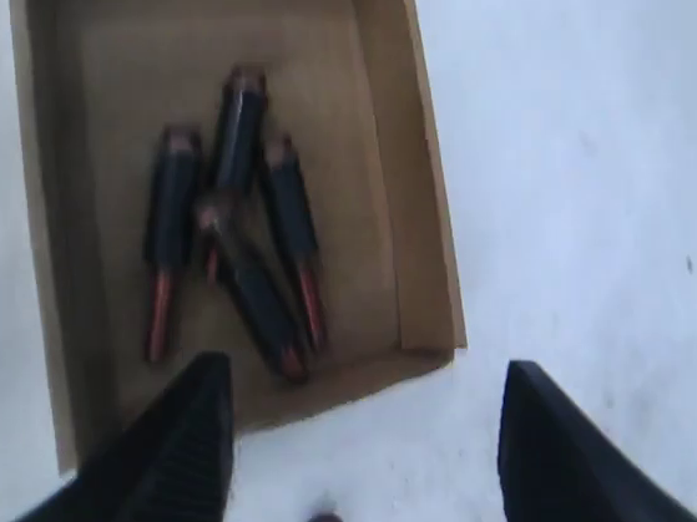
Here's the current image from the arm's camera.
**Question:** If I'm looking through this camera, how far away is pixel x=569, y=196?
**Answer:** Pixel x=569, y=196 sits about 10.5 in away.

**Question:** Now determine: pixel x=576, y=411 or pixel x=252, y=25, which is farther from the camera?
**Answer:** It would be pixel x=252, y=25.

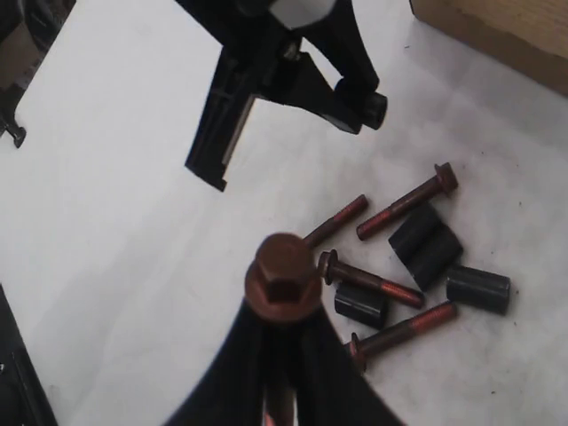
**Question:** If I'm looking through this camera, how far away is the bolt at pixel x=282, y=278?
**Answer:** The bolt at pixel x=282, y=278 sits about 3.6 in away.

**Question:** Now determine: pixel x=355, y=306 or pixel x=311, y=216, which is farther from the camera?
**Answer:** It would be pixel x=311, y=216.

